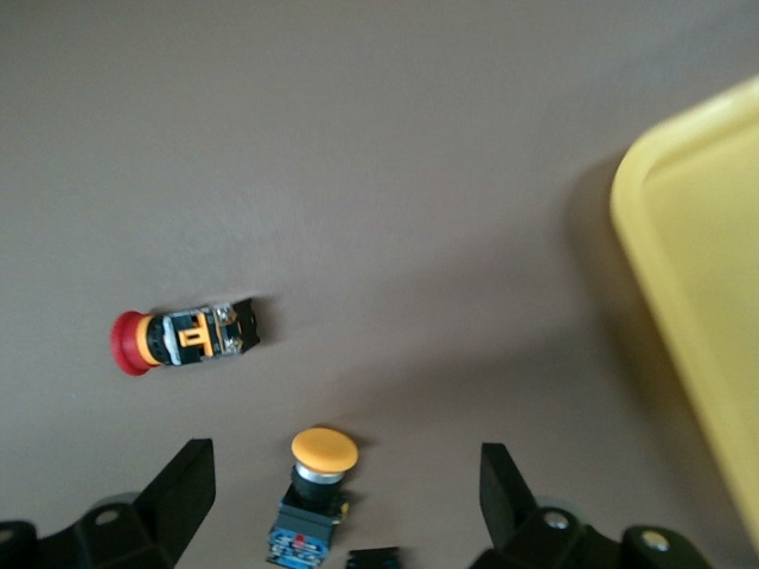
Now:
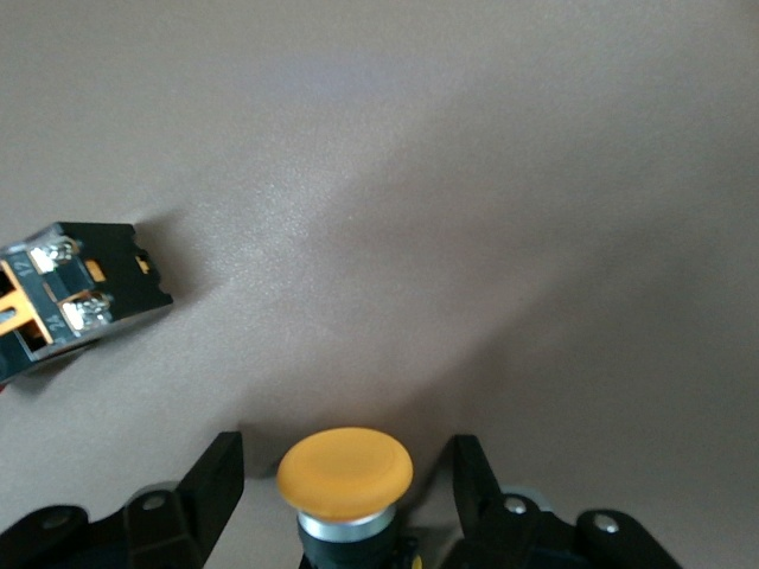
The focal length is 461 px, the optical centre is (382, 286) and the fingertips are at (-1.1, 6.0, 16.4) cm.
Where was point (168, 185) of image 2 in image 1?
[276, 283]
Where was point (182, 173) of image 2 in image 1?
[284, 280]
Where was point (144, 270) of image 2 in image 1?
[252, 323]
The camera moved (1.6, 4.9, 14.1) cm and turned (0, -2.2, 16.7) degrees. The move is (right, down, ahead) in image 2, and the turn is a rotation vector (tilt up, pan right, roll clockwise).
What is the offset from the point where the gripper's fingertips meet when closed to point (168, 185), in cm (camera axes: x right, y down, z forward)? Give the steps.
In image 1: (276, 283)
Lens distortion: small
With the camera's turn undone = (276, 283) rotated by (0, 2.2, -16.7) degrees = (298, 311)
Disparity in x = 298 - 168 = 130 px
Pixels from centre = 298 - 382 = -84 px
Depth = (focal length × move right - pixels from centre × move ahead) / disparity = (461 × 1.6 - (-84) × 14.1) / 130 = (737.6 - (-1184.4)) / 130 = 1922 / 130 = 14.8 cm
Right of the camera = (x - centre x) × depth / focal length = (168 - 382) × 14.8 / 461 = -6.9 cm
Down from the camera = (y - centre y) × depth / focal length = (185 - 286) × 14.8 / 461 = -3.2 cm
Offset = (right, down, depth) - fingertips = (-6.9, -3.2, 14.8) - (-1.1, 6.0, 16.4) = (-5.8, -9.2, -1.6) cm
Would closing now pinch that exact spot? no
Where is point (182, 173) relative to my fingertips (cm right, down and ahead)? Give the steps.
In image 1: (284, 280)
Lens distortion: small
With the camera's turn undone = (284, 280) rotated by (0, 2.2, -16.7) degrees = (305, 306)
Disparity in y = 306 - 173 = 133 px
Pixels from centre = 306 - 286 = 20 px
Depth = (focal length × move down - pixels from centre × move ahead) / disparity = (461 × 4.9 - 20 × 14.1) / 133 = (2258.9 - 282) / 133 = 1976.9 / 133 = 14.9 cm
Right of the camera = (x - centre x) × depth / focal length = (182 - 382) × 14.9 / 461 = -6.5 cm
Down from the camera = (y - centre y) × depth / focal length = (173 - 286) × 14.9 / 461 = -3.7 cm
Offset = (right, down, depth) - fingertips = (-6.5, -3.7, 14.9) - (-1.1, 6.0, 16.4) = (-5.4, -9.7, -1.5) cm
Would closing now pinch that exact spot? no
